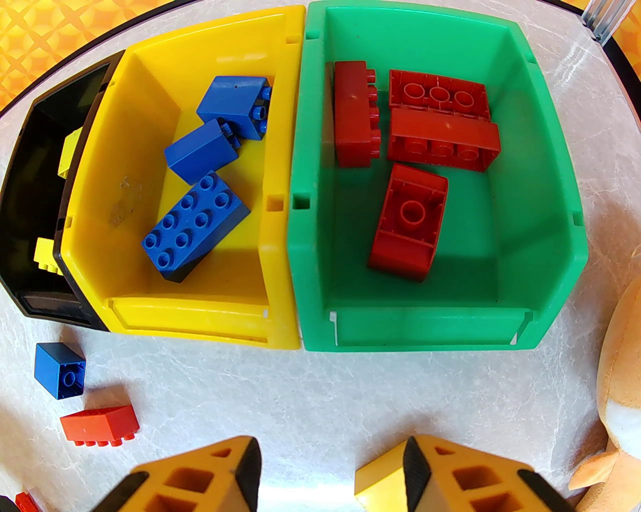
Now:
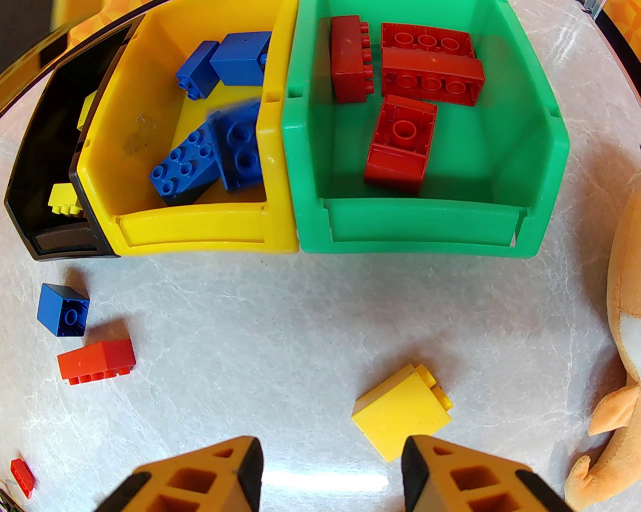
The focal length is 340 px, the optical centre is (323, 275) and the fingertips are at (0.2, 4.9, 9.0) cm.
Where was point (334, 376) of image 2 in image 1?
[335, 451]
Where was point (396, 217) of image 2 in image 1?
[403, 326]
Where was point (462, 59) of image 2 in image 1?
[477, 124]
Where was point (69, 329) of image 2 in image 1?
[68, 390]
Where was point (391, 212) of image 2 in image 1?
[398, 322]
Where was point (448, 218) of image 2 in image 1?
[454, 325]
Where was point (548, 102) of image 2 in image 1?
[573, 207]
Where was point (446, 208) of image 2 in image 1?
[452, 316]
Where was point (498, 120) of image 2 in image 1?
[511, 198]
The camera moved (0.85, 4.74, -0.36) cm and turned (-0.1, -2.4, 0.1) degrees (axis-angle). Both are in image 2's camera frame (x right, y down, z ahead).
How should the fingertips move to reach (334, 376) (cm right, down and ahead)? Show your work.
In image 1: (335, 451)
Lens distortion: too large to triangulate
Estimated depth ~ 18.4 cm
Right of the camera ~ 0.6 cm
Down from the camera ~ 5.7 cm
Offset = (right, down, depth) - fingertips = (0.6, 5.7, 18.4) - (0.2, 4.9, 9.0) = (0.4, 0.8, 9.4) cm
Between the fingers? no
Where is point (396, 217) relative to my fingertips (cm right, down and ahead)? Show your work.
In image 1: (403, 326)
Lens distortion: small
With the camera's turn undone = (403, 326) rotated by (0.1, 2.4, -0.1) degrees = (418, 326)
Shift in y = 326 - 217 = 109 px
Pixels from centre = 326 - 275 = 51 px
Depth = (focal length * move down - pixels from centre * move ahead) / shift = (340 * 4.74 - 51 * (-0.36)) / 109 = (1611.6 - (-18.36)) / 109 = 1629.96 / 109 = 15.0 cm
Right of the camera = (x - centre x) * depth / focal length = (396 - 323) * 15.0 / 340 = 3.2 cm
Down from the camera = (y - centre y) * depth / focal length = (217 - 275) * 15.0 / 340 = -2.6 cm
Offset = (right, down, depth) - fingertips = (3.2, -2.6, 15.0) - (0.2, 4.9, 9.0) = (3.0, -7.5, 6.0) cm
Between the fingers? no
